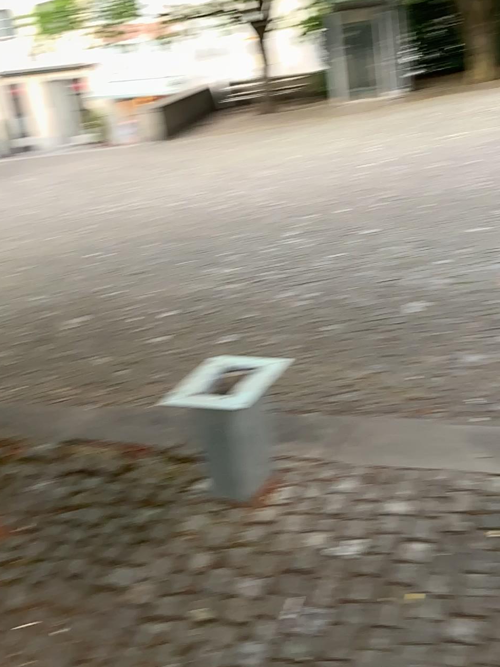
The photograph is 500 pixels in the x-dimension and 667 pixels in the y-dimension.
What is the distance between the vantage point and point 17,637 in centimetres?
247

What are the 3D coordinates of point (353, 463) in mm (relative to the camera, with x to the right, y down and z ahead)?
(375, 469, 3080)

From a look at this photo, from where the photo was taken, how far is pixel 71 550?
279cm

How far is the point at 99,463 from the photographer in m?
3.28

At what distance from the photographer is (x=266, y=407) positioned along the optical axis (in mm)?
2910

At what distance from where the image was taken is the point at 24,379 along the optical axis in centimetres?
491

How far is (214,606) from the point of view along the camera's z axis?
2436mm

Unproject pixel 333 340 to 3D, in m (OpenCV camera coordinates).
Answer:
(0.48, 0.04, 4.81)

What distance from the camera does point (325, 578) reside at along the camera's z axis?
97.1 inches

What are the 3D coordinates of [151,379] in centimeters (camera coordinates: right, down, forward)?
(-56, 27, 491)

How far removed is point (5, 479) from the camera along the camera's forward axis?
3.23m

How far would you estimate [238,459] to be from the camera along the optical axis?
9.45 feet
